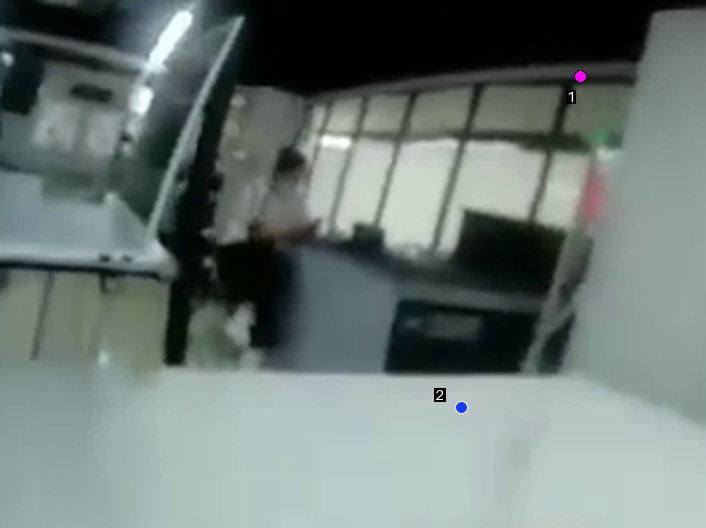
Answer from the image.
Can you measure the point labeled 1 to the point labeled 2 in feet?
11.6 ft

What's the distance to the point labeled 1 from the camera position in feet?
11.2 ft

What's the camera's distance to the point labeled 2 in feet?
2.2 ft

